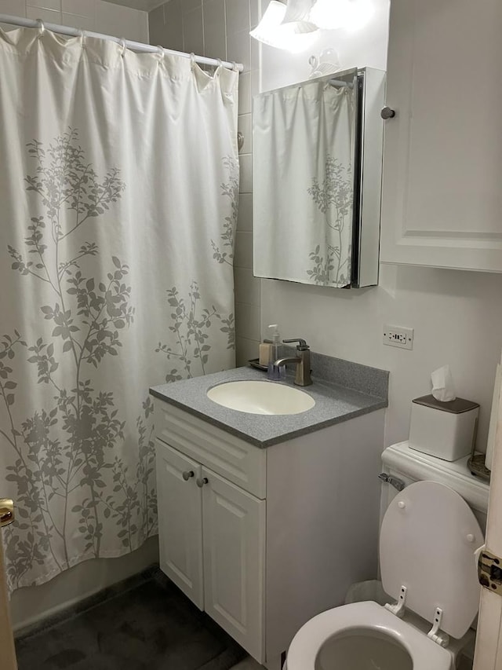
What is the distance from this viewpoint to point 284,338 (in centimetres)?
220

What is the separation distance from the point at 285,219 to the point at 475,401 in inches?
36.0

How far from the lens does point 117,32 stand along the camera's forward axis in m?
2.49

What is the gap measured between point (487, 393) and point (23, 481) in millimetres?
1531

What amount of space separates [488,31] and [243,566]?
1536 mm

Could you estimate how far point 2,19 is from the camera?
164cm

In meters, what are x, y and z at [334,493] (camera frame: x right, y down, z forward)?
(0.26, 0.49, 1.73)

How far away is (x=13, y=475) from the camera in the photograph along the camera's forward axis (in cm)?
189

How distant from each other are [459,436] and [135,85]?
1563 mm

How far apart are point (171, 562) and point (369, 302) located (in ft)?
3.93

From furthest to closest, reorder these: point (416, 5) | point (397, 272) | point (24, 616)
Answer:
point (24, 616) → point (397, 272) → point (416, 5)

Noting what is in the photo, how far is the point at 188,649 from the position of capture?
192 cm

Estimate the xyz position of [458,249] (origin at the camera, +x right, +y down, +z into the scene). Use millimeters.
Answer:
(483, -199, 1287)

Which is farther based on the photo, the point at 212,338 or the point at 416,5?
the point at 212,338

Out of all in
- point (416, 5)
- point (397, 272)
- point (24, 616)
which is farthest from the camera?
point (24, 616)

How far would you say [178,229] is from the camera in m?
2.11

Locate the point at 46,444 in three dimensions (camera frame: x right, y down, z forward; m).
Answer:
(-0.72, 0.39, 1.95)

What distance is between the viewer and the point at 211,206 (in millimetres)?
2180

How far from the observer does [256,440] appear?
4.98ft

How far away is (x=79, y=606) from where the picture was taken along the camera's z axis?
2125 millimetres

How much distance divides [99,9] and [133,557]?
2346 millimetres

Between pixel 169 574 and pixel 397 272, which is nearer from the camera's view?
pixel 397 272
